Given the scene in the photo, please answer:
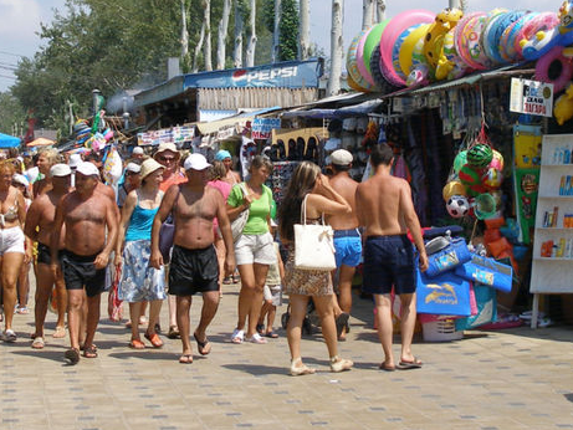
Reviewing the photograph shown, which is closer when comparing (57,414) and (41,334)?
(57,414)

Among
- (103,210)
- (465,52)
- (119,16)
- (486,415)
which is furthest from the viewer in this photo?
(119,16)

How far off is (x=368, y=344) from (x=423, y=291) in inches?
29.7

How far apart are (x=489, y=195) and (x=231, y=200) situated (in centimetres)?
263

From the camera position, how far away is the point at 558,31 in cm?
1111

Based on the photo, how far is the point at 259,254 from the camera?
10.9m

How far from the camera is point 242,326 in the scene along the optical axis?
37.1ft

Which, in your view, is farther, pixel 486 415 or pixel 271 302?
pixel 271 302

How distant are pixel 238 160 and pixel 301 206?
41.0ft

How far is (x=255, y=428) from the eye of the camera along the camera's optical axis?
7.49 metres

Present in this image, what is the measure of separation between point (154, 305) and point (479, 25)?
189 inches

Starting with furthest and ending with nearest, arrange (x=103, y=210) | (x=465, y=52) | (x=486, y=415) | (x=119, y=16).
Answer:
1. (x=119, y=16)
2. (x=465, y=52)
3. (x=103, y=210)
4. (x=486, y=415)

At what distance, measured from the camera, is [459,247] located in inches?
422

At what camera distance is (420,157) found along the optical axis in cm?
1440

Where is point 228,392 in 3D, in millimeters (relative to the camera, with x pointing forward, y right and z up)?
(8711, -452, -1362)

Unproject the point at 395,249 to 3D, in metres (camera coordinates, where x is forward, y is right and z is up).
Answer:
(9.38, 0.90, -0.28)

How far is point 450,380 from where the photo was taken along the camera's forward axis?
29.7ft

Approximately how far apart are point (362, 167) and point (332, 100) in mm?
1913

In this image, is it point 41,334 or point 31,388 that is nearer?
point 31,388

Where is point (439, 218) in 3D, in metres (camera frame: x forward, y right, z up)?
(13.86, 1.87, -0.03)

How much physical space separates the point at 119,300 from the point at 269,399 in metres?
3.93

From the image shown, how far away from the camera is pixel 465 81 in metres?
11.9

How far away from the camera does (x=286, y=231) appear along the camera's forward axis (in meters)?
10.3
